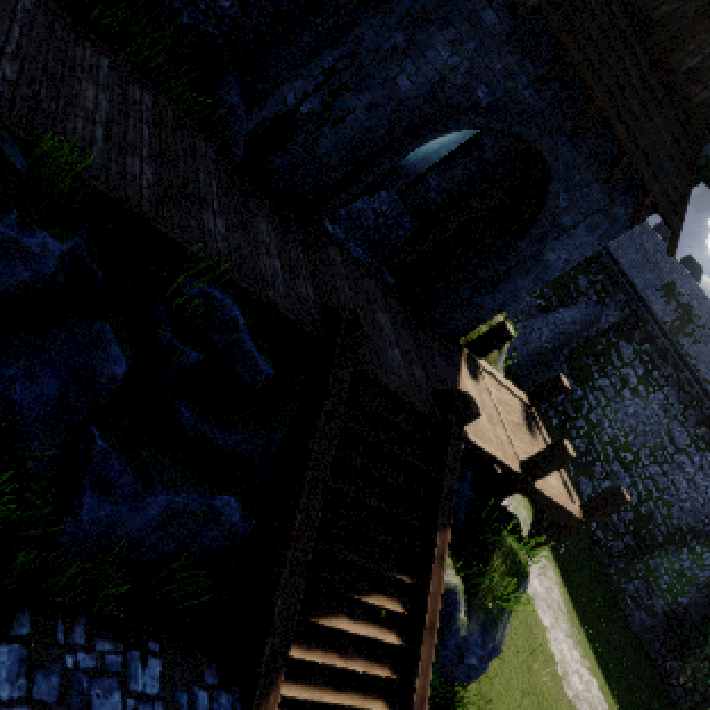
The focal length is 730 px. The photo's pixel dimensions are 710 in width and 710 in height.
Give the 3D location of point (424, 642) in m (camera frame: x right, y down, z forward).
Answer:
(0.99, 3.82, 10.92)

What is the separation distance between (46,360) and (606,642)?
25.2m

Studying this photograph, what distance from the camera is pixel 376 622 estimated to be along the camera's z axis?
1049 centimetres

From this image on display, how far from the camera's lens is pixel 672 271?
3654 centimetres

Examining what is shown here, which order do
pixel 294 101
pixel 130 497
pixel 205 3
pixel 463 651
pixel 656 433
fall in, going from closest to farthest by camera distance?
pixel 130 497
pixel 294 101
pixel 205 3
pixel 463 651
pixel 656 433

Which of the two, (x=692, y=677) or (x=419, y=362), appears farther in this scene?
(x=692, y=677)

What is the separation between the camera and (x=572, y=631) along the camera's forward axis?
24683 millimetres

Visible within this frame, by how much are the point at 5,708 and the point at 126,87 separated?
6.63m

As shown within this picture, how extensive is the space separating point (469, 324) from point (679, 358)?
2430 centimetres

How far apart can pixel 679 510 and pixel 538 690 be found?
16.2 meters

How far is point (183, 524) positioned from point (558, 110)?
26.4ft

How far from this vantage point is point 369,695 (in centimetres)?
1028

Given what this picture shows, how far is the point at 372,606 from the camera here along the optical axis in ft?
34.6

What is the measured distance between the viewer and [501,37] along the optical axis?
9.73 meters

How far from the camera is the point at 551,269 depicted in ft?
45.4

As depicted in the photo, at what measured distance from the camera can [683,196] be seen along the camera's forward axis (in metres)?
12.4

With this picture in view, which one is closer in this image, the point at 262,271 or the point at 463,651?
the point at 262,271

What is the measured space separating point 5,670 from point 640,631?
2978cm

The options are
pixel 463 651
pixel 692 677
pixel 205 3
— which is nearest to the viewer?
pixel 205 3

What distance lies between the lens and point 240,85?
39.2 feet

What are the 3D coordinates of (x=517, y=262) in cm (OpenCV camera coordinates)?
(309, -182, 1354)

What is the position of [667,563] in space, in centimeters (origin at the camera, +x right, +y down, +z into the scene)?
(1272, 805, 3101)

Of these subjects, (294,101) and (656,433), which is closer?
(294,101)
